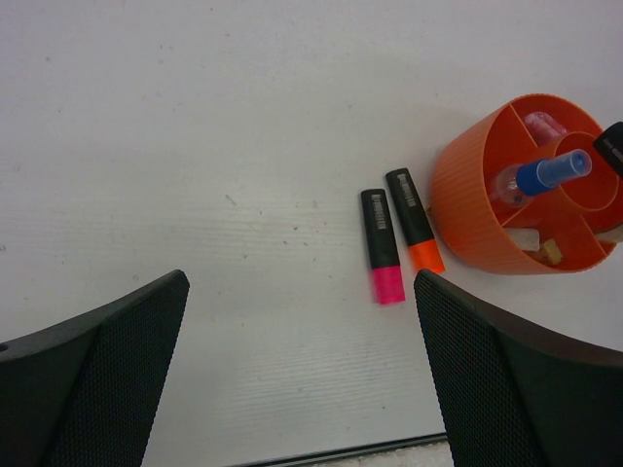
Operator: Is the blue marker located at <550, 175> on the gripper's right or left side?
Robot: I'd say right.
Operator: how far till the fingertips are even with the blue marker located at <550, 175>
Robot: Looks like 4.2 inches.
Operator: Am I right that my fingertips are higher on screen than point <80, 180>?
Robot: No.
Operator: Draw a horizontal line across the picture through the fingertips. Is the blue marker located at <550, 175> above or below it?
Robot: In the picture, the blue marker located at <550, 175> is above the fingertips.
